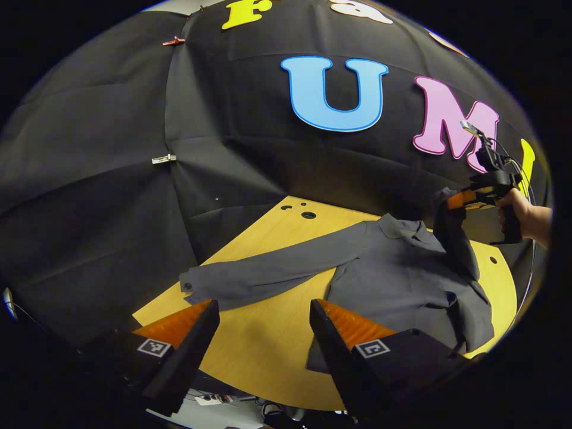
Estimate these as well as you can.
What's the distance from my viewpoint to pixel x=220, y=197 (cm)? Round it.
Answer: 78 cm.
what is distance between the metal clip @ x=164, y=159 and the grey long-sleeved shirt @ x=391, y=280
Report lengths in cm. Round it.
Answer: 85 cm.
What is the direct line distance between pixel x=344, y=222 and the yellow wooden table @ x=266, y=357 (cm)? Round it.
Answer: 55 cm.
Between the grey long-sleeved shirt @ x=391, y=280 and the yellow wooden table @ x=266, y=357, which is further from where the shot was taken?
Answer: The grey long-sleeved shirt.
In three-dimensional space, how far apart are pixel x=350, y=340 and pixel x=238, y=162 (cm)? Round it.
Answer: 78 cm.
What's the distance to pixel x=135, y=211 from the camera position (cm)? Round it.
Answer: 54 cm.
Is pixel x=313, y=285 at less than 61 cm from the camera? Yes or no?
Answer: Yes.
